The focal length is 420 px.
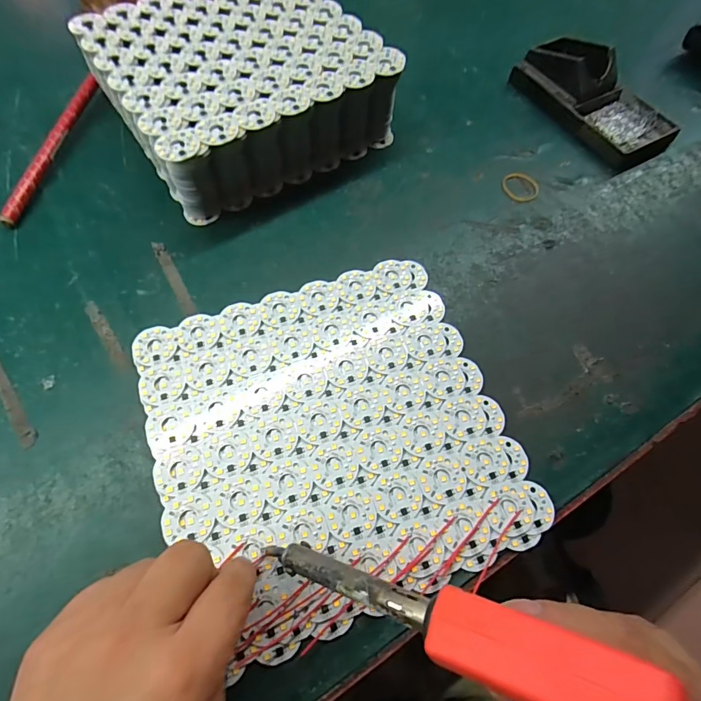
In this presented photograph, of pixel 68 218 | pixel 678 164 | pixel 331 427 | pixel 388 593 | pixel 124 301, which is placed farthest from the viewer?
pixel 678 164

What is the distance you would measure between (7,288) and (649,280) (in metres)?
0.508

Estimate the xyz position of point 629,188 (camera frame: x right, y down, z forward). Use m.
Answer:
(0.261, -0.151, 0.391)

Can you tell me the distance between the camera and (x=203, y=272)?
0.336m

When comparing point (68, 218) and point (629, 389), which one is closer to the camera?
point (629, 389)

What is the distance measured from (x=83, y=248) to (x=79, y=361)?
4.13 inches

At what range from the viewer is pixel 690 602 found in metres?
1.010

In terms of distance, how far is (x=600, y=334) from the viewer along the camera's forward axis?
321mm

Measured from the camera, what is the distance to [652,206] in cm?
38.0

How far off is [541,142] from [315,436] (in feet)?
1.193

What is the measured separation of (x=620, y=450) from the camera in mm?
280

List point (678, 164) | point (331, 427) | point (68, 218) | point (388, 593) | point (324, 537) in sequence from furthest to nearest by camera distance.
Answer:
1. point (678, 164)
2. point (68, 218)
3. point (331, 427)
4. point (324, 537)
5. point (388, 593)

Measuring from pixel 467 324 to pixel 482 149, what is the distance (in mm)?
199

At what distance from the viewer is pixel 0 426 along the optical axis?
0.908 feet

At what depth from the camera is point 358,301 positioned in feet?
1.054

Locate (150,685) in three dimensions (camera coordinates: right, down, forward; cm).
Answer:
(-7.2, 12.0, 15.0)

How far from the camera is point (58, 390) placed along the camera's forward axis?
28.9cm

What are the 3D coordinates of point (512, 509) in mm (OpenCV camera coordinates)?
(100, 98, 258)

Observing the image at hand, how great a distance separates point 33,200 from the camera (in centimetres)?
36.1

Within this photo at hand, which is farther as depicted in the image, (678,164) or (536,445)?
(678,164)

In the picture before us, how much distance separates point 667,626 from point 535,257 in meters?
1.243

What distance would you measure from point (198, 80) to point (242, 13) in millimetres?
101

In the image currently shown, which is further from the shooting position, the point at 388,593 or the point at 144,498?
the point at 144,498
